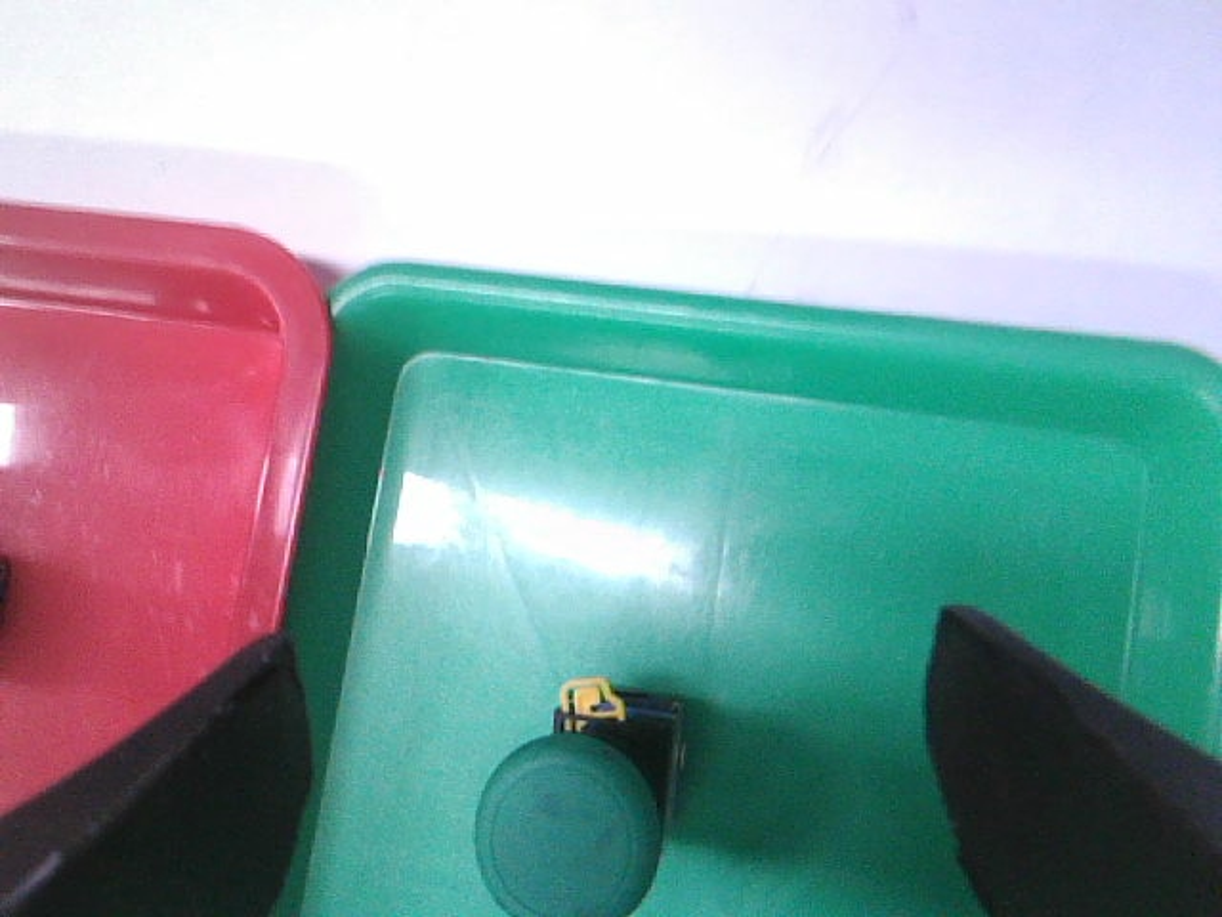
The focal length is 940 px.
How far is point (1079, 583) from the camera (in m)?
0.25
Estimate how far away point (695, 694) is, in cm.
26.3
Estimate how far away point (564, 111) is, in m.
0.29
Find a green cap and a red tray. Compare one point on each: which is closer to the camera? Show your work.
Green cap: pixel (566, 820), depth ≈ 18.7 cm
Red tray: pixel (167, 344), depth ≈ 30.2 cm
Comparison: 18.7 < 30.2
Answer: green cap
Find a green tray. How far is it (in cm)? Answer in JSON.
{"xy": [722, 505], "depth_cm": 26.8}
